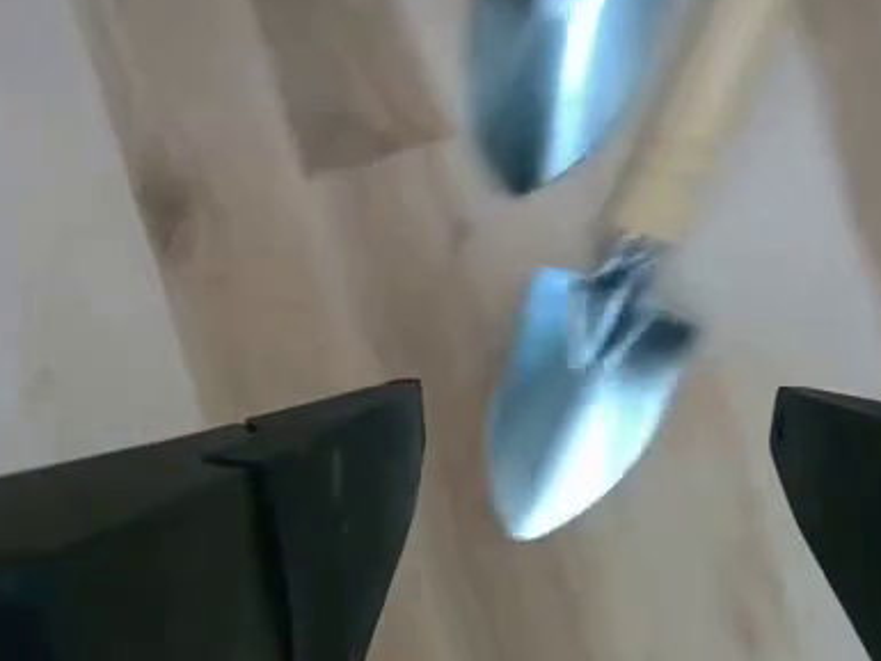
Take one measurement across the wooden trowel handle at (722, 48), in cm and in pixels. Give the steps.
Real span: about 2.1 cm
Edge pixels: (690, 33), (762, 68)
Span in the image = sqrt((762 - 690)^2 + (68 - 33)^2) = 80 px
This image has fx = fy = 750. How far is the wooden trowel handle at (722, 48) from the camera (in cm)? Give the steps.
Depth = focal length * real span / span in the image = 750 * 2.1 / 80 = 19.7 cm
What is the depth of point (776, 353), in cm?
19.4
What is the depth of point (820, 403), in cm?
9.4
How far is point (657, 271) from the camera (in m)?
0.193
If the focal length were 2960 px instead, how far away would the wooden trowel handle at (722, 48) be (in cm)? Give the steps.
Depth = focal length * real span / span in the image = 2960 * 2.1 / 80 = 77.7 cm
